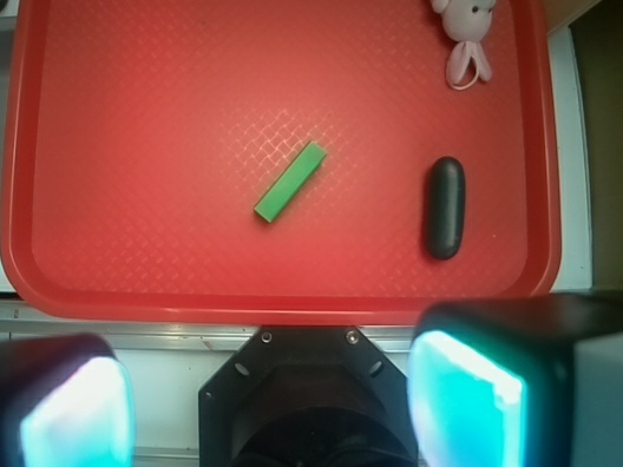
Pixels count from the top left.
Q1. camera to the point at [117, 276] distance pls
(Unit: mm)
A1. The point at [117, 276] sits about 273 mm away.

Q2. What's the distance between the point at [300, 347] and the point at [355, 131] (mm)?
A2. roughly 163 mm

Q3. From this vantage point, how far off is the point at [300, 347] (mm)?
A3. 272 mm.

